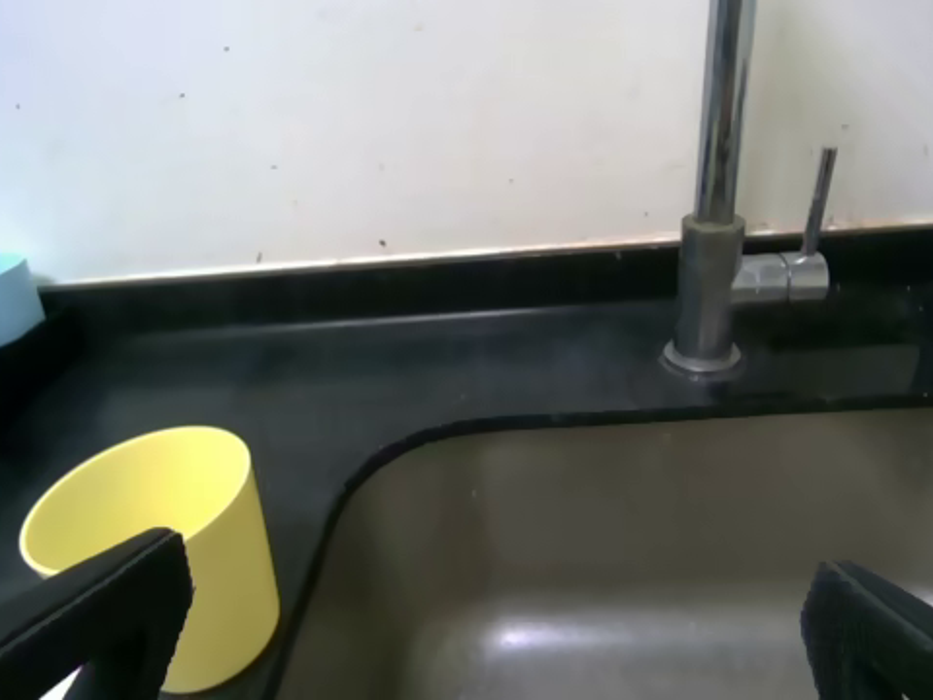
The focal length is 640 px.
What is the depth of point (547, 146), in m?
0.454
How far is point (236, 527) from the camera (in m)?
0.226
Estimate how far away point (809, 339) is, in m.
0.440
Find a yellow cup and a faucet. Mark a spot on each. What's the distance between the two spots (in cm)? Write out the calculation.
Yellow cup: at (170, 479), depth ~ 26.2 cm
Faucet: at (725, 279), depth ~ 38.5 cm
Gap across the image ~ 29.1 cm
Depth gap = 38.5 - 26.2 = 12.3 cm
Straight-line distance = sqrt(gap across the image**2 + depth gap**2) = sqrt(29.1**2 + 12.3**2) = 31.6 cm
